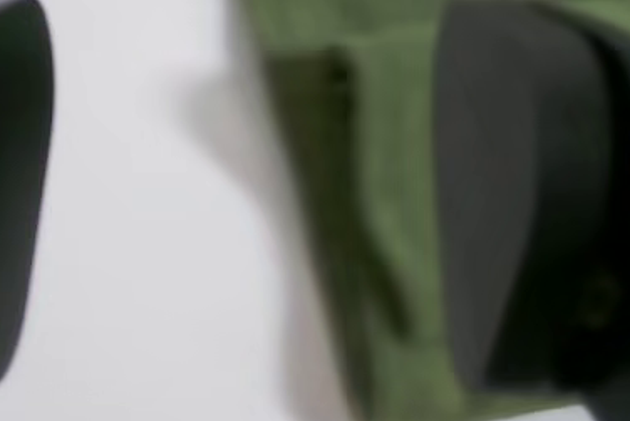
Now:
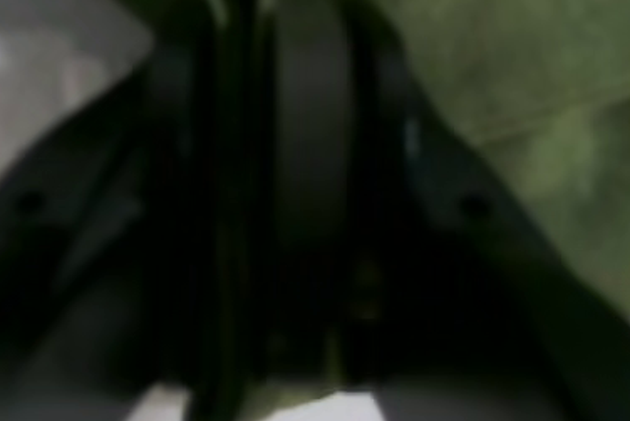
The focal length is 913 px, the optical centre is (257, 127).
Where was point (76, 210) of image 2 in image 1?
on the gripper
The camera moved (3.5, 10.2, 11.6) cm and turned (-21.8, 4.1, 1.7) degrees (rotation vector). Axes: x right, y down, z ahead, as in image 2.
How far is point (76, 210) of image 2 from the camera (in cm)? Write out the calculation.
In image 1: it moves with the camera, so can't triangulate
Depth by eye ≈ 8.5 cm
